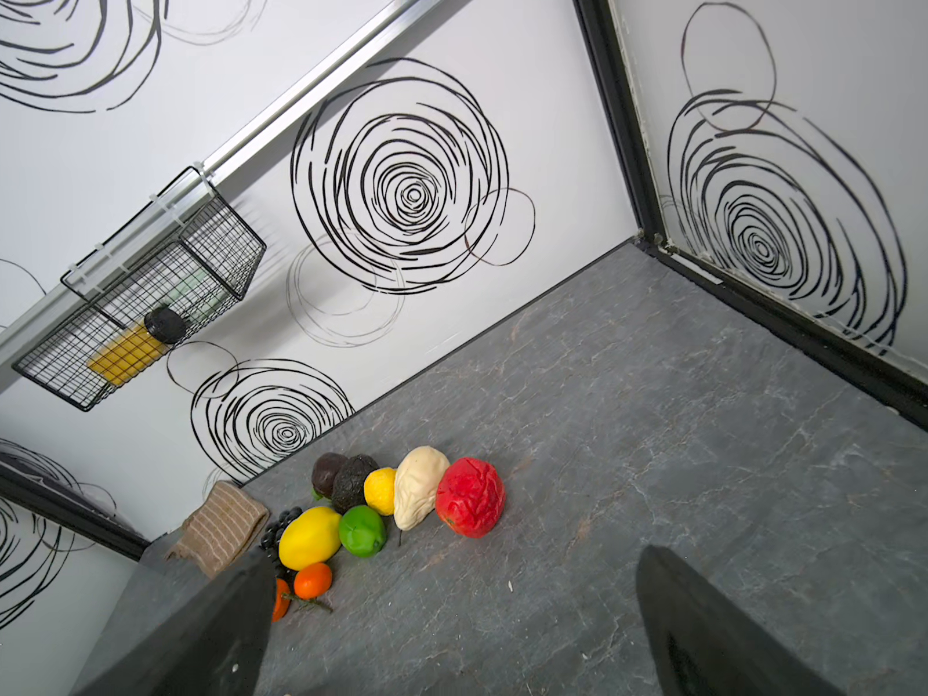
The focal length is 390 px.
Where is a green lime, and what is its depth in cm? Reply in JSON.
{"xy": [360, 525], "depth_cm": 46.6}
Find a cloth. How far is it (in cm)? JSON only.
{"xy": [225, 525], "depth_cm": 69.5}
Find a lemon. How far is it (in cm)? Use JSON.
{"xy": [380, 482], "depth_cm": 49.4}
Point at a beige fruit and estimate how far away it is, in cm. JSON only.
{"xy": [422, 467], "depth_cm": 45.7}
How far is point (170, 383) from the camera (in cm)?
71.9
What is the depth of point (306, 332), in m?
0.697
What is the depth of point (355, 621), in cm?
43.2
